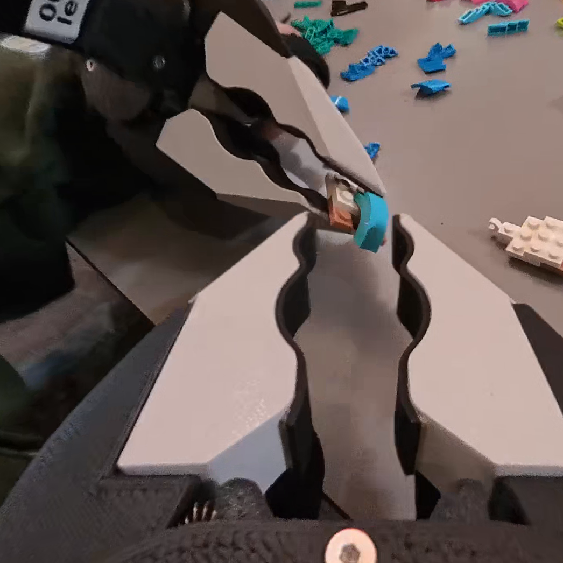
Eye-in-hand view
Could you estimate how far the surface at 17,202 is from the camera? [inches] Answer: It's about 11.2 in away.
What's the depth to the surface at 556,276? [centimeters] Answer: 17.1 cm, roughly.
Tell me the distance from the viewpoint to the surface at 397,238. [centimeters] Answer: 12.1 cm, roughly.
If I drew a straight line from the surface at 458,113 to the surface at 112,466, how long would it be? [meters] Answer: The distance is about 0.283 m.
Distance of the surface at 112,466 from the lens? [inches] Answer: It's roughly 2.8 in from the lens.
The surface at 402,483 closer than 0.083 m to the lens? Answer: No.
